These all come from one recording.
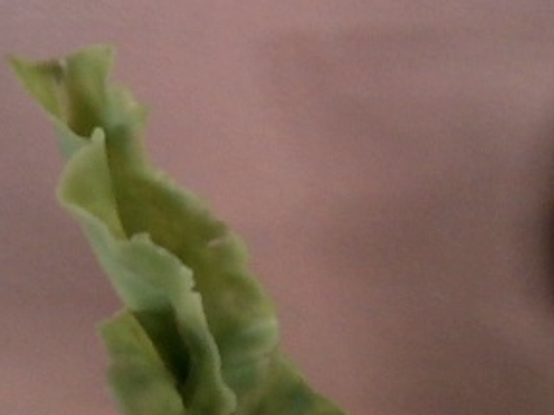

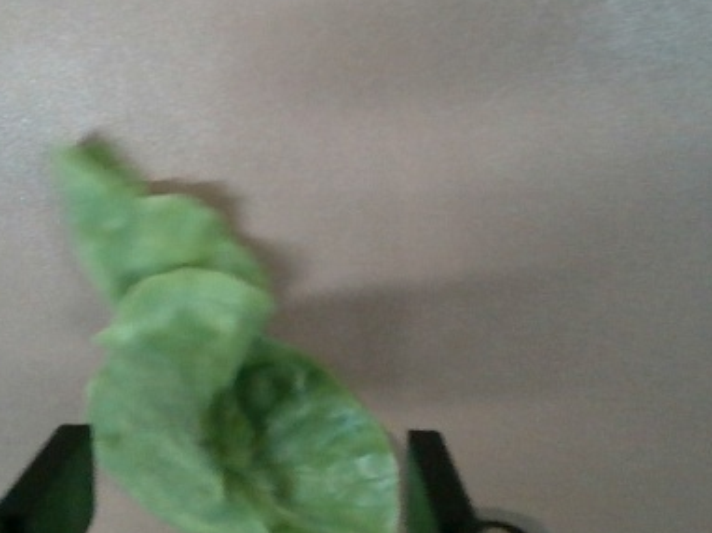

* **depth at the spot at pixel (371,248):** 205 mm
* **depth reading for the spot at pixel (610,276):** 212 mm
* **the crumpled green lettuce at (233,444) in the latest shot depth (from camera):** 187 mm
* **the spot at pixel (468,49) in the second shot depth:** 193 mm
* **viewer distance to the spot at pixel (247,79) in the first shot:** 244 mm
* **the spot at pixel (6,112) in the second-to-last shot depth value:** 253 mm
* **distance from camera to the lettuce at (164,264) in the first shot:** 125 mm
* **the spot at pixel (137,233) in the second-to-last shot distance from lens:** 135 mm
